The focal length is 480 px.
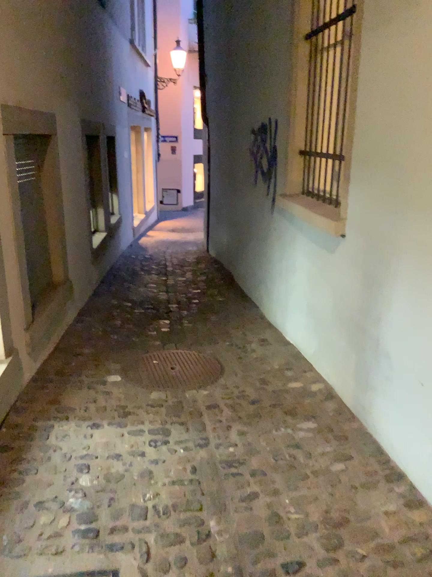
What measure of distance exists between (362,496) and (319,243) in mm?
1651

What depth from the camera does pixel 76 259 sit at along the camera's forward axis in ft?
13.8

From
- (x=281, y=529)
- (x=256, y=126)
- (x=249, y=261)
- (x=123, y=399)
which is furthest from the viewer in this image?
(x=249, y=261)

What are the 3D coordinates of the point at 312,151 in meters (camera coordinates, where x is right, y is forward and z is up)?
(0.73, 3.58, 0.98)

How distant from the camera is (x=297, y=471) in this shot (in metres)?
2.17

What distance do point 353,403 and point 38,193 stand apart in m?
2.49

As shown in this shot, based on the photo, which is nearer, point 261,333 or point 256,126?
point 261,333

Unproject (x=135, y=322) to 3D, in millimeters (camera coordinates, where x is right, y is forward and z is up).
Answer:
(-715, 4273, -358)

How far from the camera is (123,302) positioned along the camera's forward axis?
15.9 ft

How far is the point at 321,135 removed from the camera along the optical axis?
11.0ft

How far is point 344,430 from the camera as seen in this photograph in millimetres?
2465

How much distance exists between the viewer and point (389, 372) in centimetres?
222

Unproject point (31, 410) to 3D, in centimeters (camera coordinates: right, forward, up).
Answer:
(-101, 264, -71)

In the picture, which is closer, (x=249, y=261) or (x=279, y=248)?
(x=279, y=248)

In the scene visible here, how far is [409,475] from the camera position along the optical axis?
205 cm

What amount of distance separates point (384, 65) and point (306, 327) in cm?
180

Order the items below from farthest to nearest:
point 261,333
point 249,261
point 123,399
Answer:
point 249,261
point 261,333
point 123,399

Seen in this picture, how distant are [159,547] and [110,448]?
69 centimetres

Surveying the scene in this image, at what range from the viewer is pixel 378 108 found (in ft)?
7.33

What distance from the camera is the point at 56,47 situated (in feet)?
12.1

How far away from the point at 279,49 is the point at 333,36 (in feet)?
3.03

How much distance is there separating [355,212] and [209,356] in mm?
1578

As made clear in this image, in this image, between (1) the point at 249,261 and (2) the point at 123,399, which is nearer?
(2) the point at 123,399
